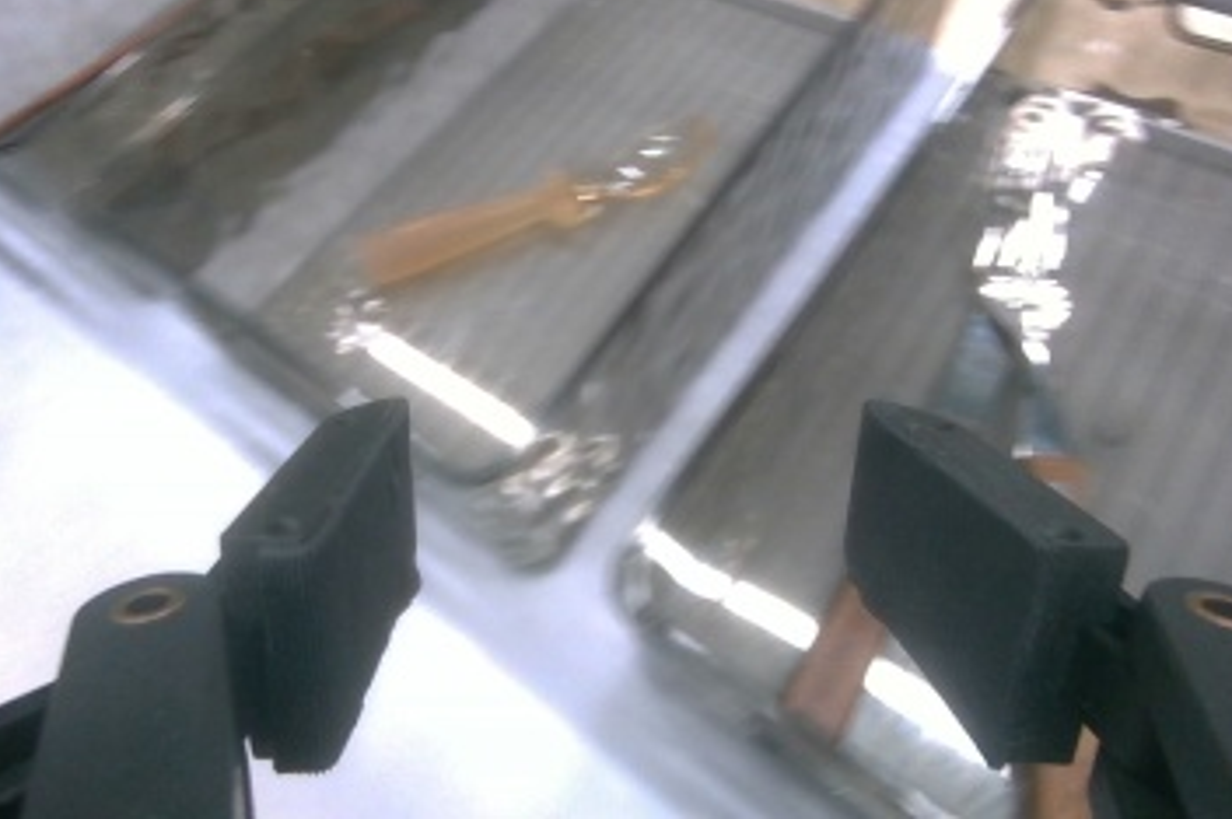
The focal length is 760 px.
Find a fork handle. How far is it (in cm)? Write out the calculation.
Location: (407, 250)
Opposite edges: (361, 266), (574, 196)
Size in the image = √((574 - 361)² + (266 - 196)²) = 224 px
Real size ≈ 7.8 cm
Depth = focal length · real size / size in the image = 760 · 7.8 / 224 = 26.5 cm
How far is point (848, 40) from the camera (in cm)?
19.7
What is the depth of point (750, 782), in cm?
18.8
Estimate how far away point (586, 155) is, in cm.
29.3
